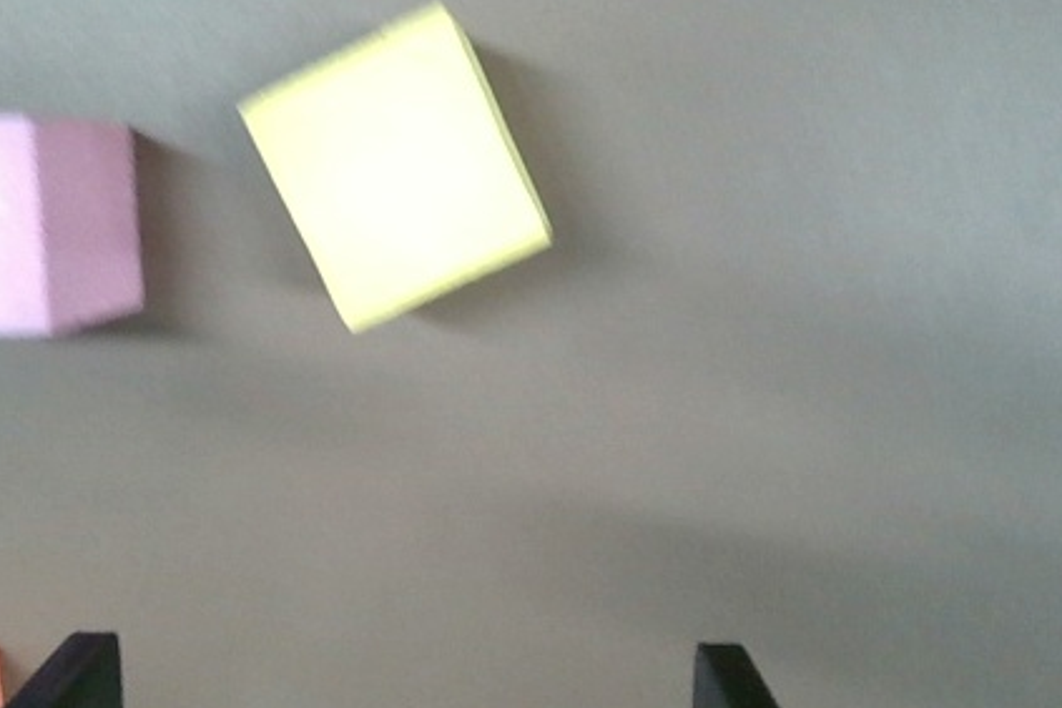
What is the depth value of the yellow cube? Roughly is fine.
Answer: about 251 mm
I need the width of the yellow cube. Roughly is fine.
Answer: about 60 mm
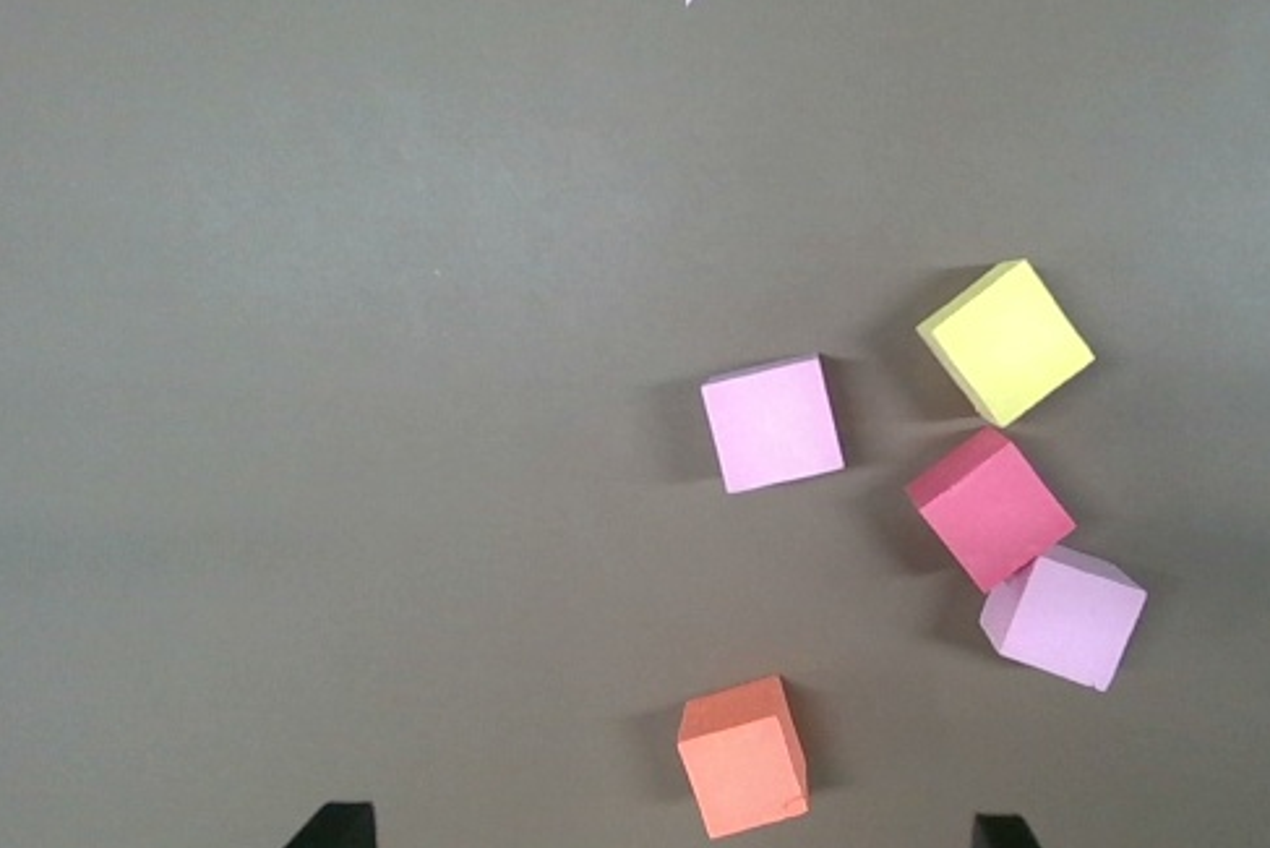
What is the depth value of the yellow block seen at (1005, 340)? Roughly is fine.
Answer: about 519 mm
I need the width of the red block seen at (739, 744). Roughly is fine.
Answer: about 65 mm
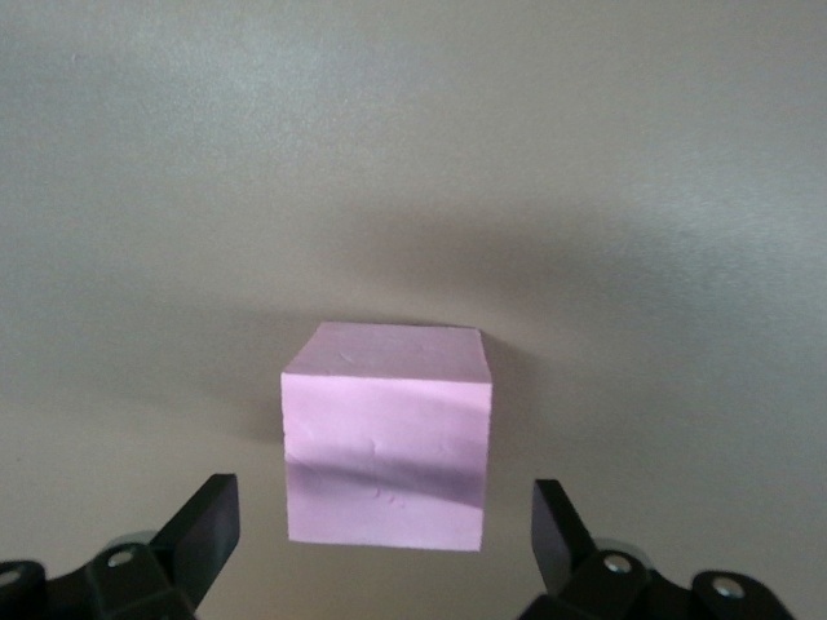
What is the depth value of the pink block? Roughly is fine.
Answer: about 151 mm
